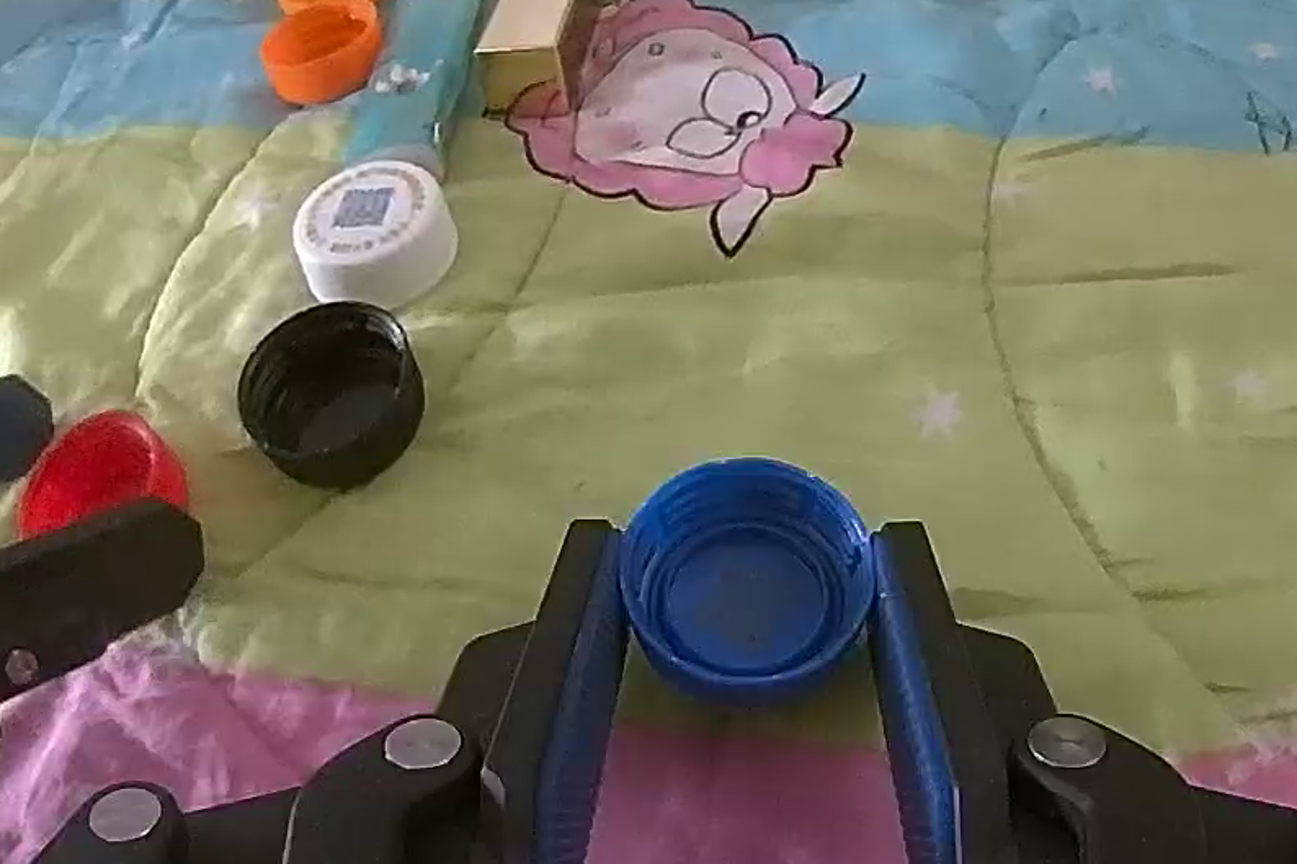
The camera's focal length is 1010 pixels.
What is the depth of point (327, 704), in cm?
12.3
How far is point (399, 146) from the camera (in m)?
0.190
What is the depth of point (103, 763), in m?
0.113
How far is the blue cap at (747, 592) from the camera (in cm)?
12.4
